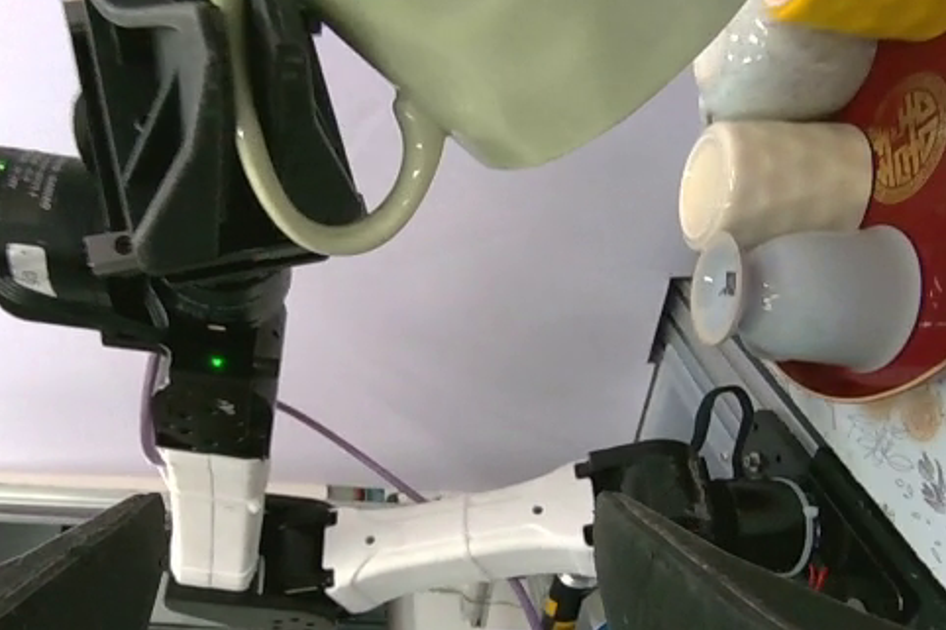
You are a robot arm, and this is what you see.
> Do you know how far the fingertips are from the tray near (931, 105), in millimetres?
436 mm
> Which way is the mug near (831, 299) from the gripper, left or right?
right
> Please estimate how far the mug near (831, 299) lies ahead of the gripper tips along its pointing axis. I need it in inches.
9.1 in
